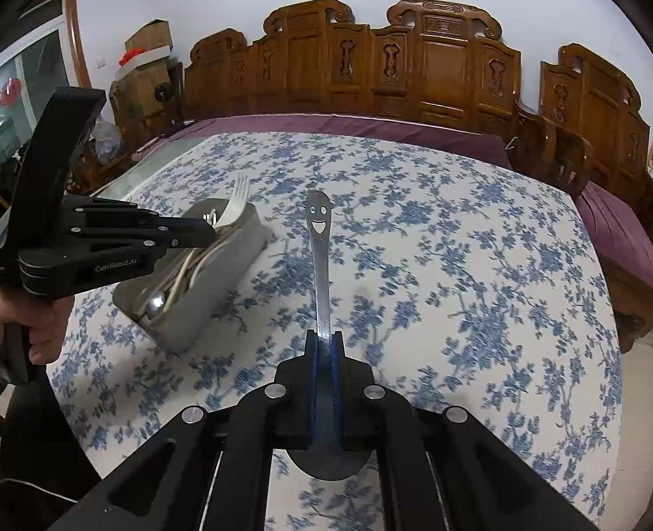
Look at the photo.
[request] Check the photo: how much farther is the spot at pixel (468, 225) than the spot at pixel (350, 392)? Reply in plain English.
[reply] 27.4 cm, approximately.
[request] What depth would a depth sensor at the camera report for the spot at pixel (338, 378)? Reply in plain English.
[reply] Roughly 8.7 cm from the viewpoint.
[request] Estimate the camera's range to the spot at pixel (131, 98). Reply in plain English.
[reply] The camera is 123.7 cm from the spot at pixel (131, 98).
